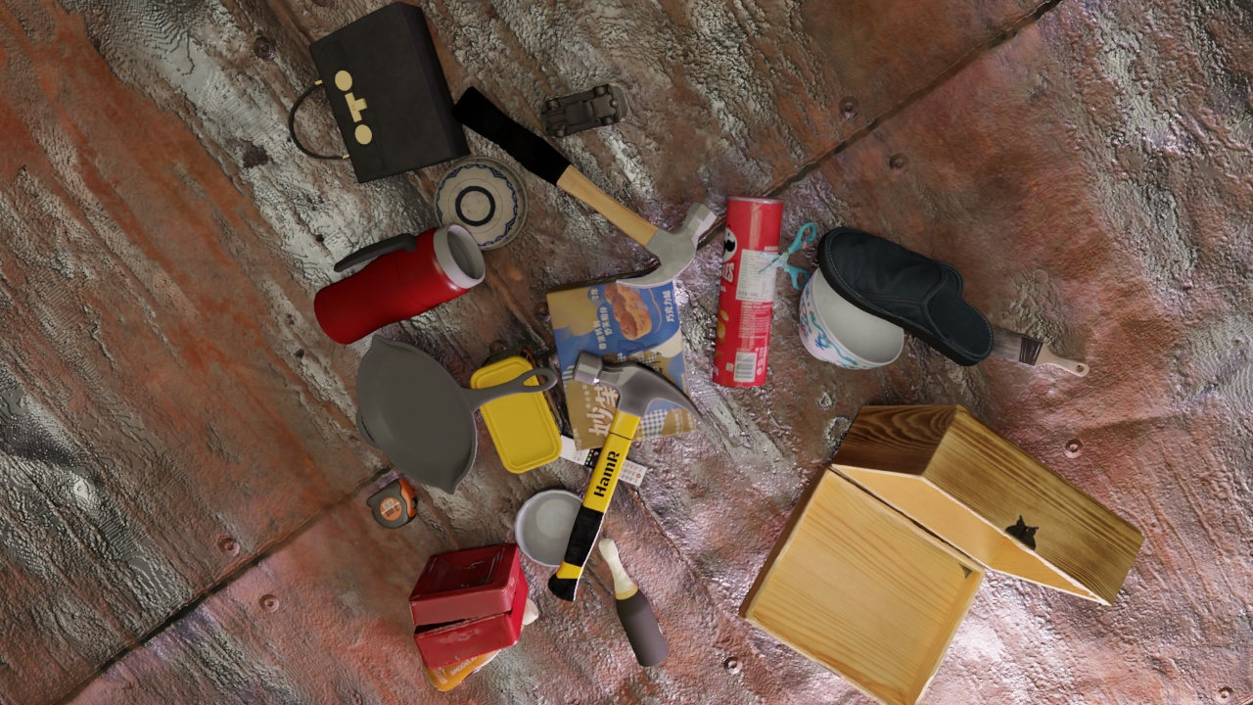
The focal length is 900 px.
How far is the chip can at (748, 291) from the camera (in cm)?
110.6
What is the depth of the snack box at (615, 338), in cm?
112.0
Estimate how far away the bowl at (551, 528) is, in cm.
118.1
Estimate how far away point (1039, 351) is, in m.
1.157
